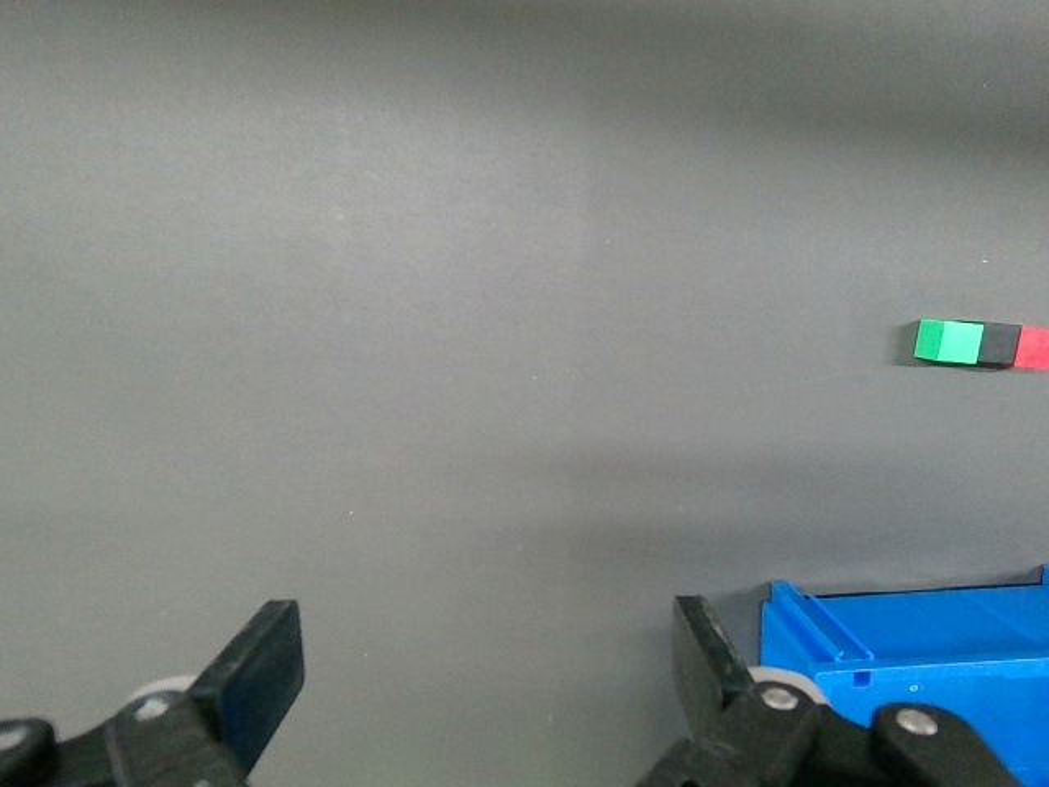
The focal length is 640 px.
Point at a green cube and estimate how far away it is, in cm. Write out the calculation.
Pixel: (944, 340)
Edges: (947, 363), (950, 322)
Span in the image = sqrt((950 - 947)**2 + (363 - 322)**2) = 41 px
True span ~ 3.6 cm
Depth = focal length * true span / span in the image = 640 * 3.6 / 41 = 56.2 cm
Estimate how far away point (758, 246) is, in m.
0.565
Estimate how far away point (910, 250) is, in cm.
57.1
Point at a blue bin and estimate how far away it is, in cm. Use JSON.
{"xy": [962, 651], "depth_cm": 50.6}
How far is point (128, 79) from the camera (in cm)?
52.6
